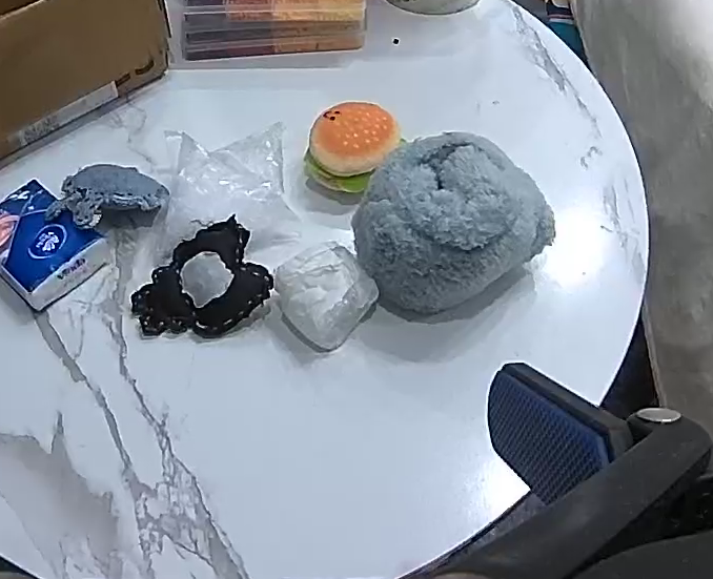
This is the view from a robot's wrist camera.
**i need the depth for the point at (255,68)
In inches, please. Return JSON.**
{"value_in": 20.6}

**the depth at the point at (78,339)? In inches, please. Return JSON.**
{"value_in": 15.5}

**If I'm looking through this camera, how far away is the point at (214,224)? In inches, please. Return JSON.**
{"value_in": 16.4}

